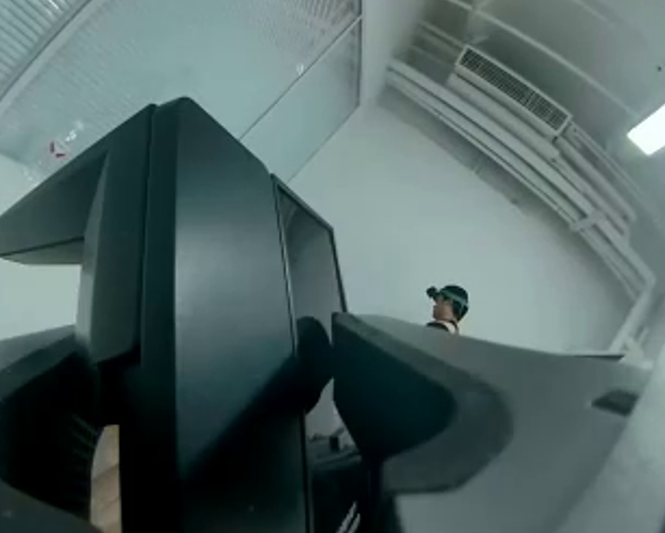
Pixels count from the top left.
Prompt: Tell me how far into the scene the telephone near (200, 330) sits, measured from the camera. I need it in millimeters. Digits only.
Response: 88

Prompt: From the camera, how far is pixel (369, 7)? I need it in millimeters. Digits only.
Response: 1615

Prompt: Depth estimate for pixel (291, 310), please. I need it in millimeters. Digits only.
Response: 123

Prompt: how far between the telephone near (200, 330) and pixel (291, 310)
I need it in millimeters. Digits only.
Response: 41

